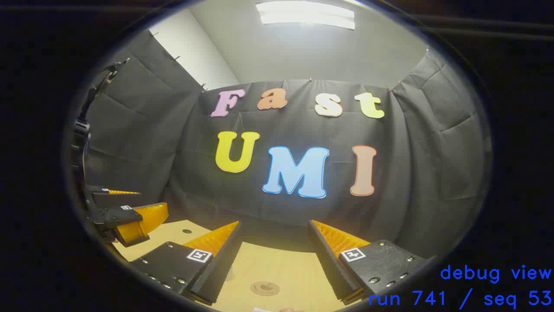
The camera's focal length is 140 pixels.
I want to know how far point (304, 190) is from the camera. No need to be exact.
0.69 m.
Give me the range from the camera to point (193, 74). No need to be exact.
1.14 m.
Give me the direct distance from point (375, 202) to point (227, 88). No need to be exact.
1.58 m.
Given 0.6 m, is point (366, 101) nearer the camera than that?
No.
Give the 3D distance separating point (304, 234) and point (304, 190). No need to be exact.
0.27 m.
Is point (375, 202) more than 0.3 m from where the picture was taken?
Yes.
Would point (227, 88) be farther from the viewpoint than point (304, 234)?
Yes.
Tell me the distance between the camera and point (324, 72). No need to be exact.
1.70 m.
